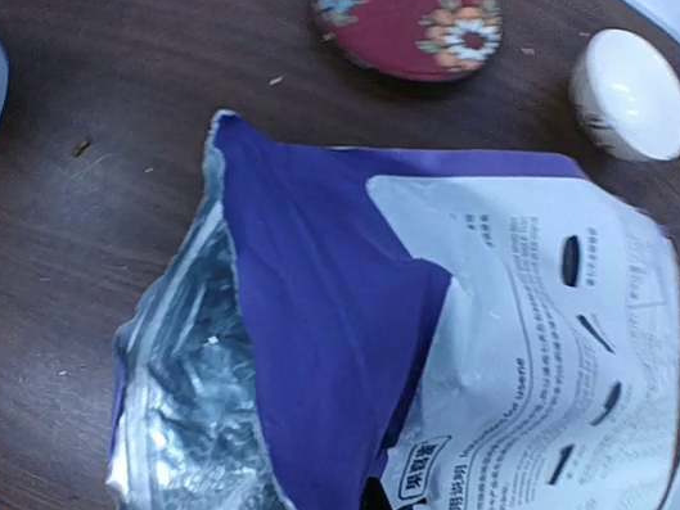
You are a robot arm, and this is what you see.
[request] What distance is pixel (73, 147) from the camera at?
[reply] It's roughly 27.9 centimeters from the lens.
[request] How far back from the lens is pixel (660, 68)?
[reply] Somewhere near 29.1 centimeters.
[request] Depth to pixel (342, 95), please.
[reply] Around 31.0 centimeters.
